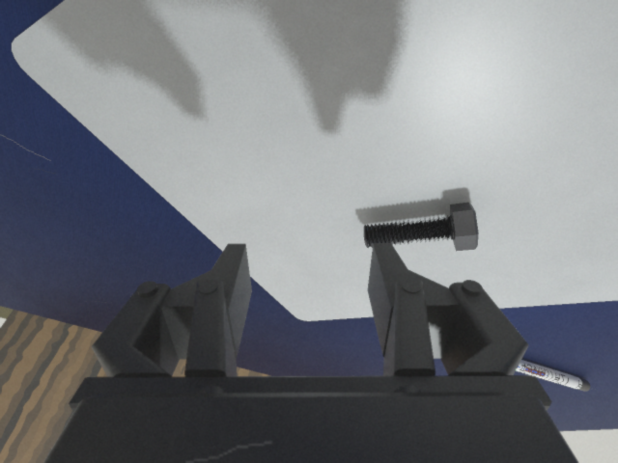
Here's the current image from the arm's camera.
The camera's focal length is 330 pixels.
Need to know if the spot at (x=567, y=97) is further from the camera than the bolt located at (x=452, y=227).
No.
Need to know if the pen located at (x=553, y=375) is further from the camera than the spot at (x=166, y=203).
Yes.
Need to know if the spot at (x=448, y=46) is further from the camera than the spot at (x=211, y=172).
No.
Need to know if the spot at (x=99, y=154) is further from the camera than the spot at (x=240, y=105).
Yes.
For this image, determine the depth of the spot at (x=497, y=155).
Roughly 12.7 cm.
dist the bolt located at (x=452, y=227) to the spot at (x=211, y=172)?
Roughly 11.2 cm.
